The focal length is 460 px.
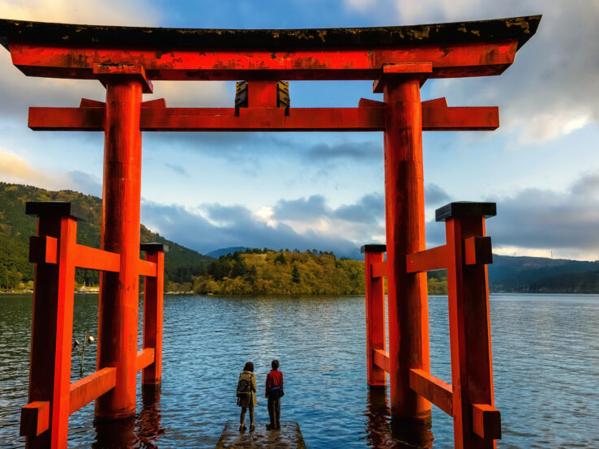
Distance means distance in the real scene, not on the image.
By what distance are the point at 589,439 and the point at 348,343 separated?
25.4 meters

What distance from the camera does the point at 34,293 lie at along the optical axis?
7067mm

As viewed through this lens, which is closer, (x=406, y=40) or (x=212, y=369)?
(x=406, y=40)

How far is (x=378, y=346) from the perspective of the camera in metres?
14.5

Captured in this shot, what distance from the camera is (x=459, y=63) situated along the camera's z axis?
11292mm

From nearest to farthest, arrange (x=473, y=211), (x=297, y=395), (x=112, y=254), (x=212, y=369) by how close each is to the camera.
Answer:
(x=473, y=211) → (x=112, y=254) → (x=297, y=395) → (x=212, y=369)

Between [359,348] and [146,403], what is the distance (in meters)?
22.2

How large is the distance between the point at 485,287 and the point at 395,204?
4009mm

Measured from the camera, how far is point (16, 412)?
14758 millimetres

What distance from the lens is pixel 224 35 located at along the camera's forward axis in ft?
36.4

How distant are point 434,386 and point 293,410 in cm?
855

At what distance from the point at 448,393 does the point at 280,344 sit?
102ft

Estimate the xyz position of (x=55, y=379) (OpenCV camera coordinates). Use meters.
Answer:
(-3.99, 2.54, 7.22)

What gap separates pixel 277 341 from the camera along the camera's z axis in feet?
132

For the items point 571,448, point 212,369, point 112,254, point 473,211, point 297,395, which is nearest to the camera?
point 473,211

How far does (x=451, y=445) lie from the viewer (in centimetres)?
1195

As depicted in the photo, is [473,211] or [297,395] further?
[297,395]

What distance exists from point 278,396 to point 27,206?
672 centimetres

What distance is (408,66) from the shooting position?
11203 mm

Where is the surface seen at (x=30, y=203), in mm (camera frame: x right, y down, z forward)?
(-4567, -350, 7456)

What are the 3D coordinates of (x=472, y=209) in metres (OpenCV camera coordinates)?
(2.71, -0.24, 7.41)

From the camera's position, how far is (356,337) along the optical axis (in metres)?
43.8
